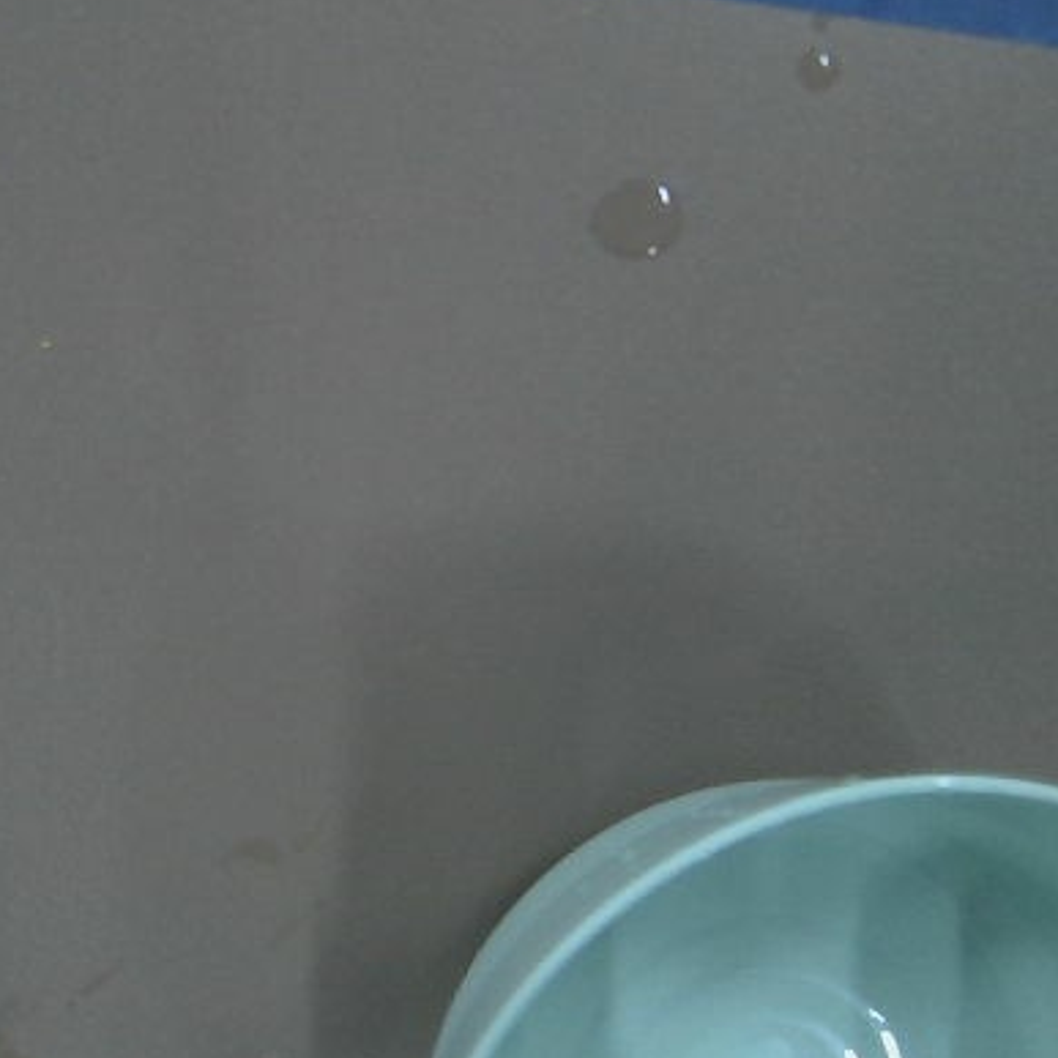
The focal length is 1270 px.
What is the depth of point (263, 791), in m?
0.18
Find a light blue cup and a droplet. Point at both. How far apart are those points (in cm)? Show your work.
Light blue cup: pixel (925, 985), depth ≈ 18.2 cm
Droplet: pixel (641, 220), depth ≈ 18.2 cm
Difference in the image plane ≈ 11.7 cm
Depth difference = 18.2 − 18.2 = 0.0 cm
Straight-line distance = √(difference in the image plane² + depth difference²) = √(11.7² + 0.0²) = 11.7 cm
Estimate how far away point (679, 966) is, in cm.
18.1
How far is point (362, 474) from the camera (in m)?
0.18
